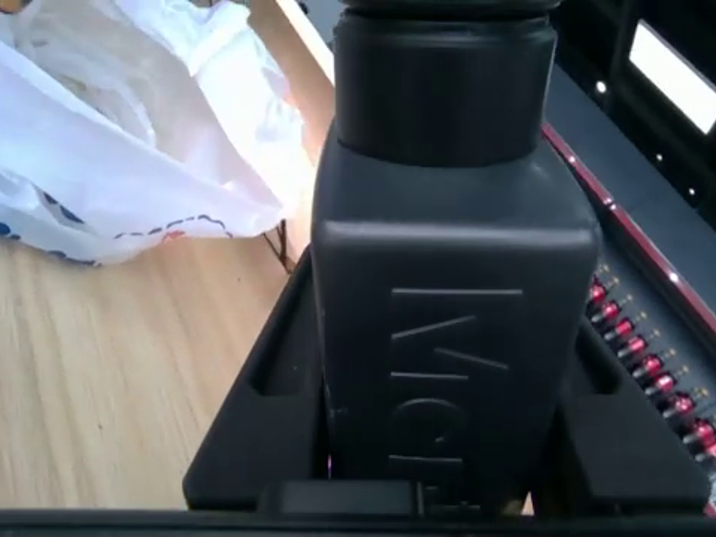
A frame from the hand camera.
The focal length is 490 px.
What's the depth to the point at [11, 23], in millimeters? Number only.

284

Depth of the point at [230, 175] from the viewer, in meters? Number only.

0.308

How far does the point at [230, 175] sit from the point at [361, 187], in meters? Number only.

0.261

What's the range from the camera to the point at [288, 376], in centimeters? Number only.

8.4

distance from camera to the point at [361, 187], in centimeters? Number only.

6.4

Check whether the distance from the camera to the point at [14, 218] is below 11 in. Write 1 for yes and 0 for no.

1

